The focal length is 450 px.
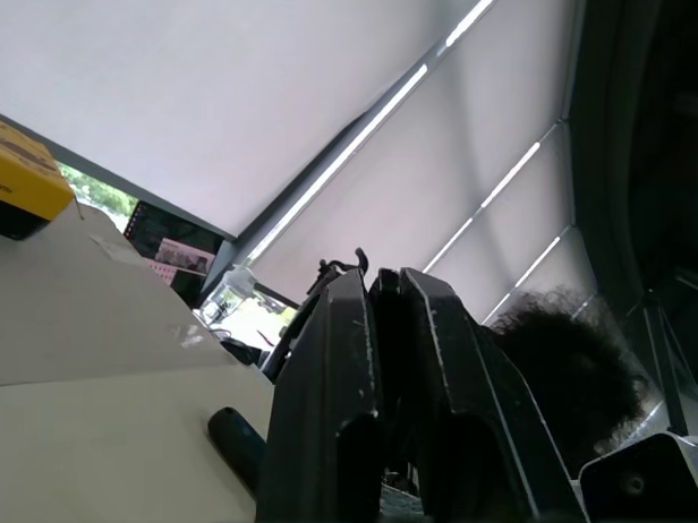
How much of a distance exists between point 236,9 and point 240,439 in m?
0.907

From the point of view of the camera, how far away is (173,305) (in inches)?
28.25

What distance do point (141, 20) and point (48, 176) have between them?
1.719ft

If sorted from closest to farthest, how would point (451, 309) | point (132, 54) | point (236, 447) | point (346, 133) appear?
1. point (451, 309)
2. point (236, 447)
3. point (132, 54)
4. point (346, 133)

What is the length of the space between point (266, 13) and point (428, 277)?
3.671ft

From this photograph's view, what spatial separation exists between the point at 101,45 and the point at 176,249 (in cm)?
43.3

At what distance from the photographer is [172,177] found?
3.750ft

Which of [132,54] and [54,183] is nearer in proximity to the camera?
[54,183]

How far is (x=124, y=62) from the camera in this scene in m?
0.874

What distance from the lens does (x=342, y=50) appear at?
1248 mm

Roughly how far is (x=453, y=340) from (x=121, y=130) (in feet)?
3.502

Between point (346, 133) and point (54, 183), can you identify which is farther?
point (346, 133)

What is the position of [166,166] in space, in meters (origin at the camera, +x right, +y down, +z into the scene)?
(-0.456, -0.236, 1.105)

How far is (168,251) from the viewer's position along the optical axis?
1001mm

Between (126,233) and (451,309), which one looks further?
(126,233)

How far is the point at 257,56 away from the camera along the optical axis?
1.081m

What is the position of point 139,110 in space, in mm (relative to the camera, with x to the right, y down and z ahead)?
(-456, -330, 962)

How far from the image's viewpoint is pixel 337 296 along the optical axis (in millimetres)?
78

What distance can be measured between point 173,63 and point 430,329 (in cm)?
106.2

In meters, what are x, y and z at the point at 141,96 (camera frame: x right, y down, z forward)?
(-0.446, -0.353, 0.944)

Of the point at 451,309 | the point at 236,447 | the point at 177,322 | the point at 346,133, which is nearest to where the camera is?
the point at 451,309

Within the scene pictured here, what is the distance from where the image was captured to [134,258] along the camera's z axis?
2.499ft

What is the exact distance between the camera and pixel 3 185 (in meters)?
0.447
